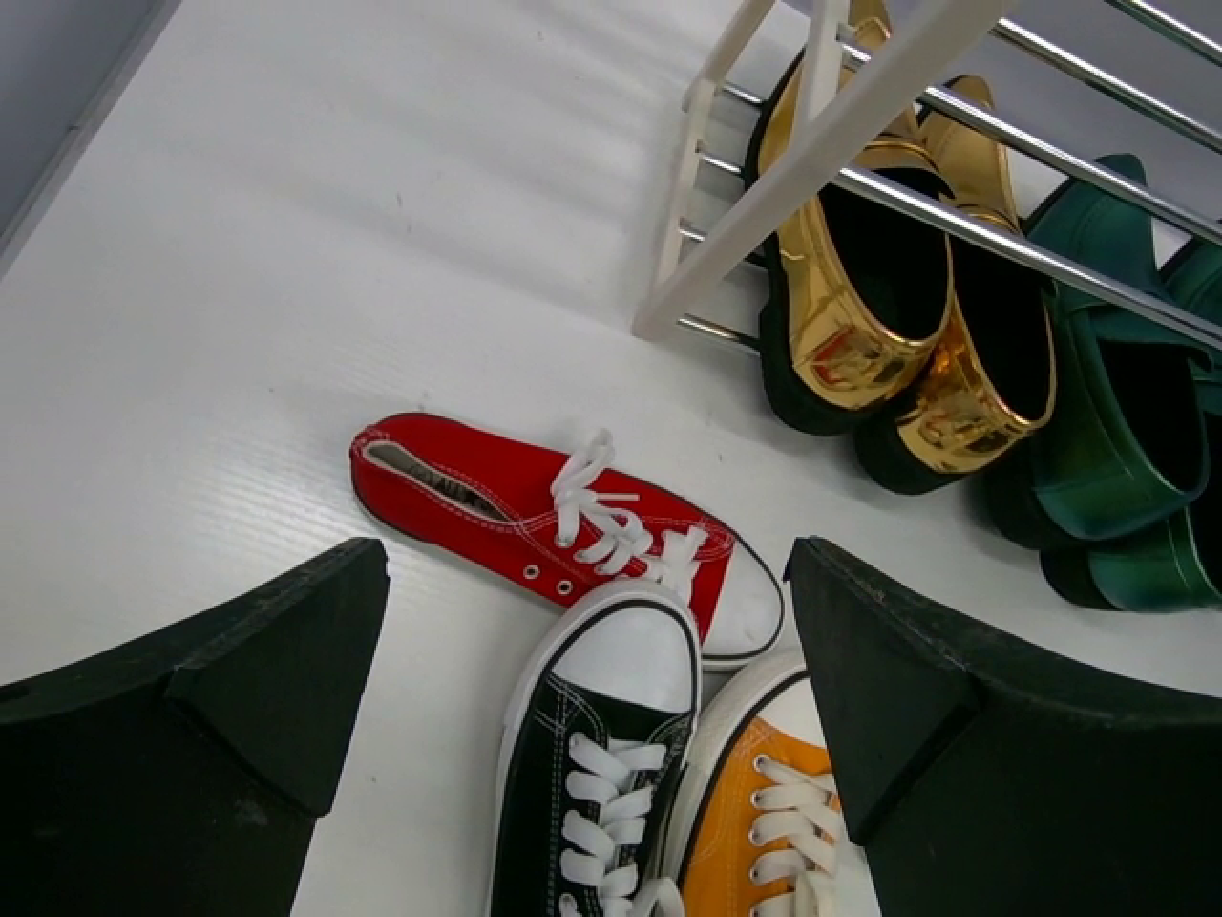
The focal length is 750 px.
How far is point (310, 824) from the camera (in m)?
0.115
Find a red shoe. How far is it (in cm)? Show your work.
Pixel: (520, 507)
Edges: (379, 424), (782, 611)
Apparent size = sqrt((782 - 379)^2 + (611 - 424)^2) = 444 px
Actual size ≈ 23.5 cm
Depth = focal length * actual size / apparent size = 750 * 23.5 / 444 = 39.7 cm
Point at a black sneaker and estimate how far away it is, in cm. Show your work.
Pixel: (600, 721)
Edges: (502, 743), (683, 758)
Apparent size = sqrt((683 - 502)^2 + (758 - 743)^2) = 182 px
Actual size ≈ 8.7 cm
Depth = focal length * actual size / apparent size = 750 * 8.7 / 182 = 35.9 cm
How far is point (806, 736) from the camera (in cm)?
38.1
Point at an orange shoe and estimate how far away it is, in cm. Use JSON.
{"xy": [753, 830], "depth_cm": 36.4}
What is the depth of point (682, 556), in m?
0.392
